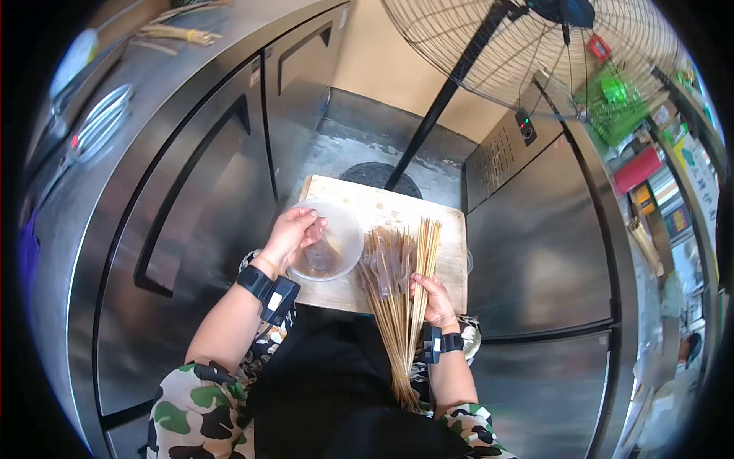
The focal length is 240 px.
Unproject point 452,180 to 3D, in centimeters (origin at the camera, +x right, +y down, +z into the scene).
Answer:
(45.0, -32.4, 132.7)

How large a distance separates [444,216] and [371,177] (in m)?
0.484

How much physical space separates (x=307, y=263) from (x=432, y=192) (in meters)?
0.893

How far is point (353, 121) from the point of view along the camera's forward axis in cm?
113.2

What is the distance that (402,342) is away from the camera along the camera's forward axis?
436 mm

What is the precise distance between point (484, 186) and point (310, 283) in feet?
2.891

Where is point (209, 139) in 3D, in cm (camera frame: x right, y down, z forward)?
(-22.9, -13.2, 24.2)

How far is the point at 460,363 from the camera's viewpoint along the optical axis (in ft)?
1.245

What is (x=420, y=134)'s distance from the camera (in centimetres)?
67.8

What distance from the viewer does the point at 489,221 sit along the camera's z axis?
3.005 ft

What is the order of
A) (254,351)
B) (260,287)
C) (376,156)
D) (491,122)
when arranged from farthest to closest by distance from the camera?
(376,156), (491,122), (254,351), (260,287)

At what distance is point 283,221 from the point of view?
373 mm

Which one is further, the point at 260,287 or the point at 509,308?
the point at 509,308

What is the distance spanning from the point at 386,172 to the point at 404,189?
0.383 ft

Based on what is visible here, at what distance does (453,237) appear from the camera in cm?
67.7

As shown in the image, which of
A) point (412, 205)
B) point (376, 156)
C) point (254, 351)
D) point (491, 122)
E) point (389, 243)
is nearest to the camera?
point (254, 351)

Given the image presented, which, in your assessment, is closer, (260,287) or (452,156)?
(260,287)

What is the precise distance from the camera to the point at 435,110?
0.562 m

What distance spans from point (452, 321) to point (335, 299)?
0.858ft

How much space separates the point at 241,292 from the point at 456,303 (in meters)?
0.525

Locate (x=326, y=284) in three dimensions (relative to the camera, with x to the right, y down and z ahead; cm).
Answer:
(-11.6, 11.2, 52.6)

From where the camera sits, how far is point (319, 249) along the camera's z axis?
53.1 cm

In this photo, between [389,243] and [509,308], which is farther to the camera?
[509,308]
